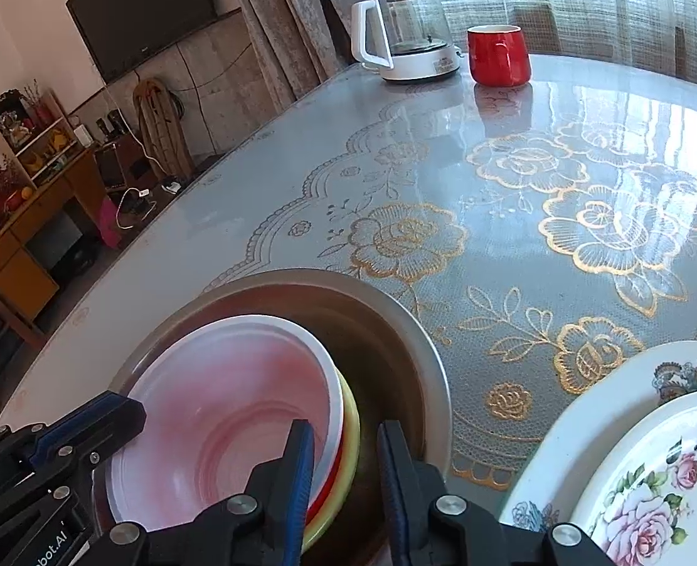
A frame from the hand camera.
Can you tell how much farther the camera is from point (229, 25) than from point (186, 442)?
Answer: Around 0.988 m deeper.
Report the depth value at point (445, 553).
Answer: Approximately 0.060 m.
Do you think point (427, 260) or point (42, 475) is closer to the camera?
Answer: Point (42, 475) sits closer.
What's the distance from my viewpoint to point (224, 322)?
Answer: That's 0.169 m.
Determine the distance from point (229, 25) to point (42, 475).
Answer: Around 1.517 m.
